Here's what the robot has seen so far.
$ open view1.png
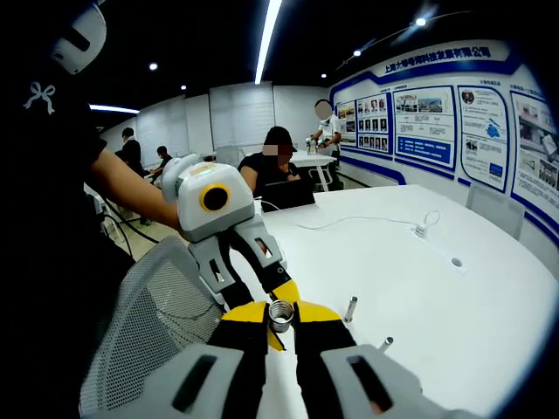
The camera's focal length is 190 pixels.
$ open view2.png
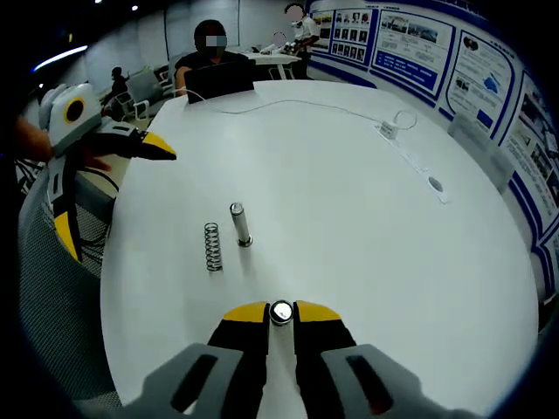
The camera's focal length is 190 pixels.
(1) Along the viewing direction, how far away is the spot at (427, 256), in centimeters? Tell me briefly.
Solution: Looks like 18.8 cm.
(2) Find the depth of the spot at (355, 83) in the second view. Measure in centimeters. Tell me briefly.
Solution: Maybe 223.4 cm.
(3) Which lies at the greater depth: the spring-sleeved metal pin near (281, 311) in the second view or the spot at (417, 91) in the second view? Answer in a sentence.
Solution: The spot at (417, 91) in the second view is the more distant one.
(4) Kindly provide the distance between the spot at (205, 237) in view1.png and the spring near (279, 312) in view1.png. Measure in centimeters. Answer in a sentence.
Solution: It's about 10.6 cm.
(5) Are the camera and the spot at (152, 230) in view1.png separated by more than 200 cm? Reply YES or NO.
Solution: YES
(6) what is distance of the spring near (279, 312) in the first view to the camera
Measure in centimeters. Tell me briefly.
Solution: Close to 11.3 cm.
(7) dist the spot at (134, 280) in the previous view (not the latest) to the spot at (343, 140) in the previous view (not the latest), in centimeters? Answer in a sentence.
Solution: The distance is about 457.9 cm.
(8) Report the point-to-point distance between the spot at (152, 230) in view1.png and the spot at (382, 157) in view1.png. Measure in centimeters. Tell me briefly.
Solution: About 407.8 cm, straight-line.
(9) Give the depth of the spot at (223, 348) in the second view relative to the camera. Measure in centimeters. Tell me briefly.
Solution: 5.3 cm from the camera.
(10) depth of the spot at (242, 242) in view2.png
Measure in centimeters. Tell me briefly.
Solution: Around 18.8 cm.
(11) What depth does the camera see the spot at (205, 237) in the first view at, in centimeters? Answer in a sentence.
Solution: I'd estimate 17.3 cm.
